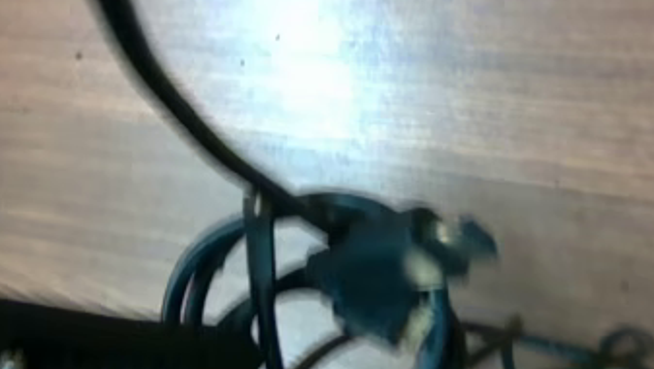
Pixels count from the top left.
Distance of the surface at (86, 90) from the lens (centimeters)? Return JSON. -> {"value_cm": 45}
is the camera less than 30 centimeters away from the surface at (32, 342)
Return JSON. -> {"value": true}
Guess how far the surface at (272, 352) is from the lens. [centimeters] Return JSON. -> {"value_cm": 17}
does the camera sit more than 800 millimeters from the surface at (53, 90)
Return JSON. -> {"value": false}
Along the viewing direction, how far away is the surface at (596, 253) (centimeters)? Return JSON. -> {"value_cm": 30}
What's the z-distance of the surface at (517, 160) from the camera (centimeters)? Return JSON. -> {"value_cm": 31}
